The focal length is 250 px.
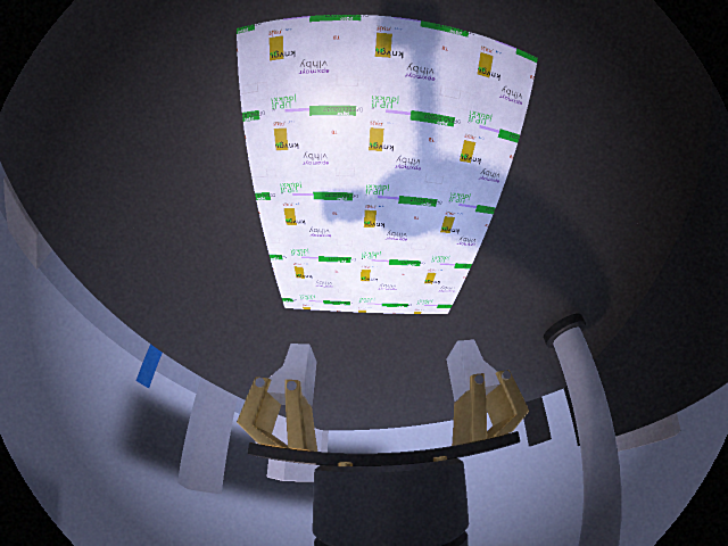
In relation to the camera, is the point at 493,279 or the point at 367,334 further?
the point at 367,334

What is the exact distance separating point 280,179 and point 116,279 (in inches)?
14.99

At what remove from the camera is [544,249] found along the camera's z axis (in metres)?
0.23

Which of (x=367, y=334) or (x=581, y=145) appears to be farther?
(x=367, y=334)

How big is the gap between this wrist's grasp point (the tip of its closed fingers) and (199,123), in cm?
21.2

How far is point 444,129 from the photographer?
5.91 inches

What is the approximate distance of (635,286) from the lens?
0.895 ft

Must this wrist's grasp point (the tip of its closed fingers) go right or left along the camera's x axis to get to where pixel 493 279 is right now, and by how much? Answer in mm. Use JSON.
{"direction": "right", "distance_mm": 139}

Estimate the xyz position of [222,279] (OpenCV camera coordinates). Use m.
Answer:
(-0.171, 0.008, 0.266)

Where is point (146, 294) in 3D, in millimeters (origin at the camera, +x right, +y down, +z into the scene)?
(-361, 35, 297)

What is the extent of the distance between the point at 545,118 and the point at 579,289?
0.28m

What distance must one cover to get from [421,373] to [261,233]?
399 millimetres

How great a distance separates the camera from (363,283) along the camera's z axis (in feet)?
0.88

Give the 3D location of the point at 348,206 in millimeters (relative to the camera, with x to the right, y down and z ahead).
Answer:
(-13, -55, 200)

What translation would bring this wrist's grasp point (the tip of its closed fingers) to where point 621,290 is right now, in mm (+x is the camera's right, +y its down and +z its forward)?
(470, -9, 159)

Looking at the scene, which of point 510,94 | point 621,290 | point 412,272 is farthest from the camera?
point 621,290

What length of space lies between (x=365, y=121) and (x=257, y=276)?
199mm

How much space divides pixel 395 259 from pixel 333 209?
80 millimetres

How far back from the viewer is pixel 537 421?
3.463 feet

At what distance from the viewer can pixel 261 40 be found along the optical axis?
0.10 metres

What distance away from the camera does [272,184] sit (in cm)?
18.4

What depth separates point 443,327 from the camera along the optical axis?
33.1 cm

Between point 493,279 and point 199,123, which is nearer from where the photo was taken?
point 199,123

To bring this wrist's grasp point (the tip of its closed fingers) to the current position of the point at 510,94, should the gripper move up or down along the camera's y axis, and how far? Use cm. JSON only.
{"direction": "up", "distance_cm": 17.0}

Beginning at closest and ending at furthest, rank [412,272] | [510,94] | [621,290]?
1. [510,94]
2. [412,272]
3. [621,290]

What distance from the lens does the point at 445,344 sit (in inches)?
14.50

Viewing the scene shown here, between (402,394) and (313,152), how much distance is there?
1.866 ft
